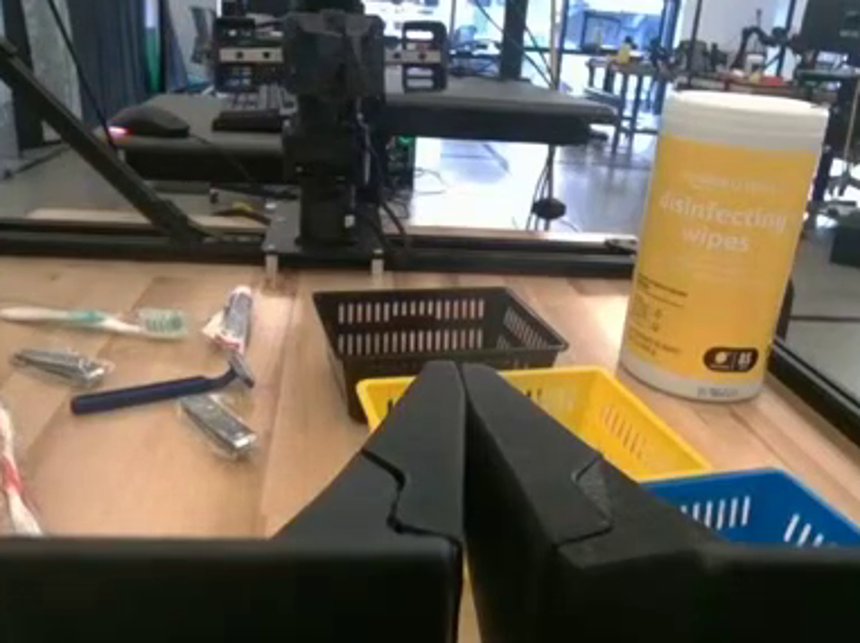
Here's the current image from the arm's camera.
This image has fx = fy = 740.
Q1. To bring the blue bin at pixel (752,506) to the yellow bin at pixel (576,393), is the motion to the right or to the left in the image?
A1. Left

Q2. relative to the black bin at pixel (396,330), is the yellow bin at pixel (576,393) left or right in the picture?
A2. Right

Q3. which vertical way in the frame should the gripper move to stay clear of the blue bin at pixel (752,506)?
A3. Up

